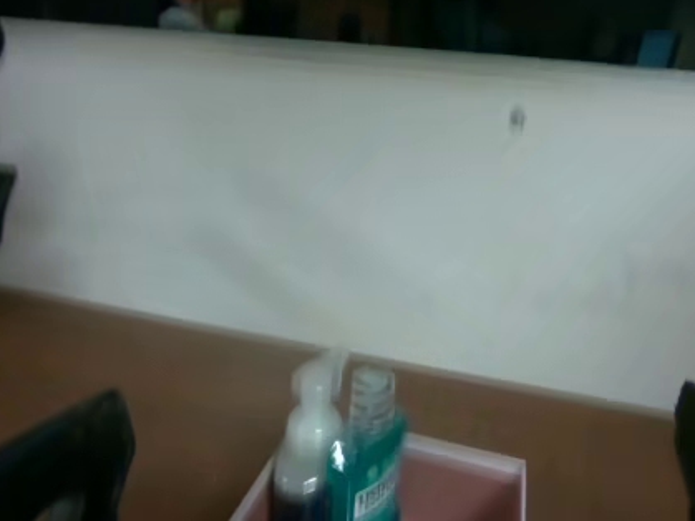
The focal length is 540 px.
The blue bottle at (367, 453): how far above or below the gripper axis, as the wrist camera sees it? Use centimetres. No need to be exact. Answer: 24 centimetres down
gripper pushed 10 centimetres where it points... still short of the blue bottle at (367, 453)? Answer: Yes
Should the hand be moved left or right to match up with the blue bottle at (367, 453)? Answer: Left
